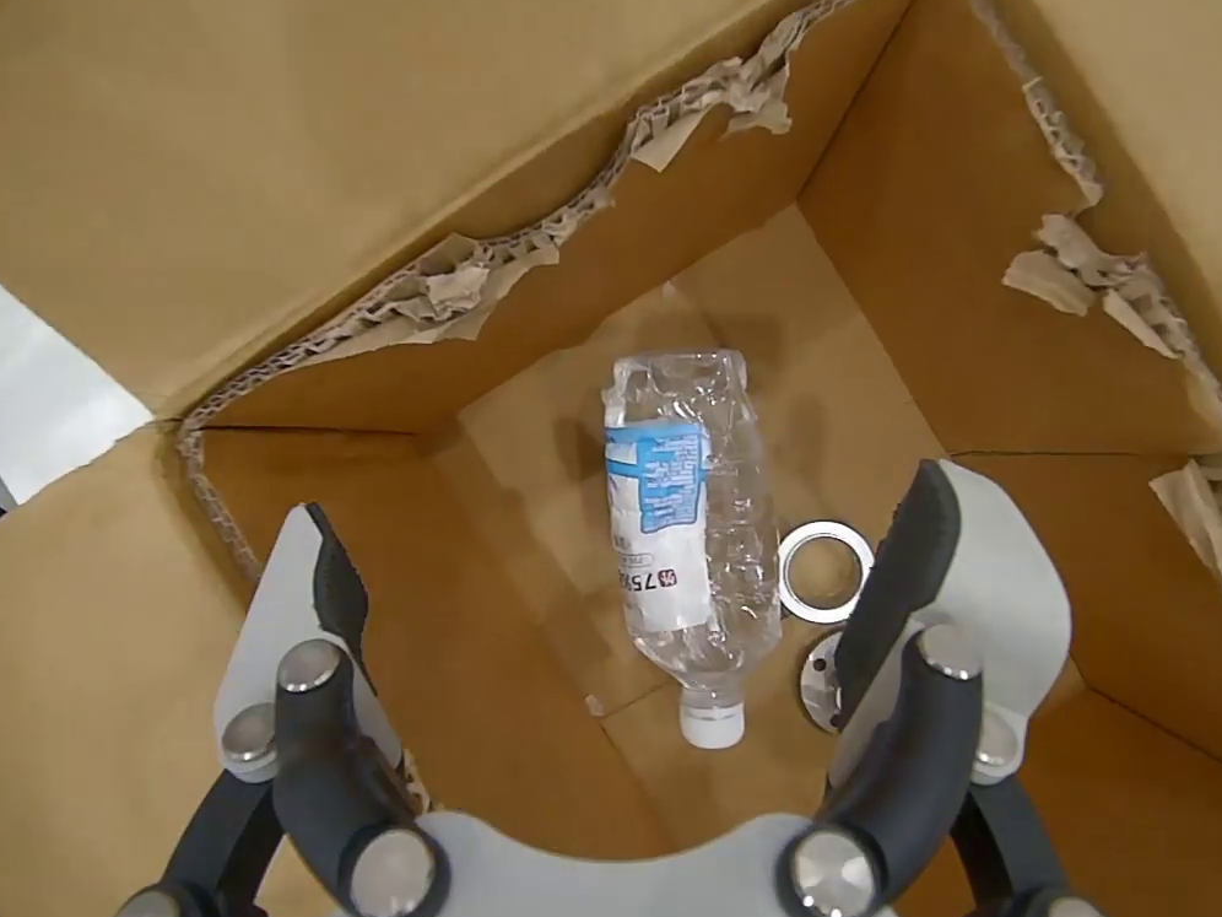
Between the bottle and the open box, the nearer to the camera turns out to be the open box.
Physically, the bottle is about 0.176 meters in length.
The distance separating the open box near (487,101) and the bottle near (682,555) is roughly 0.178 meters.
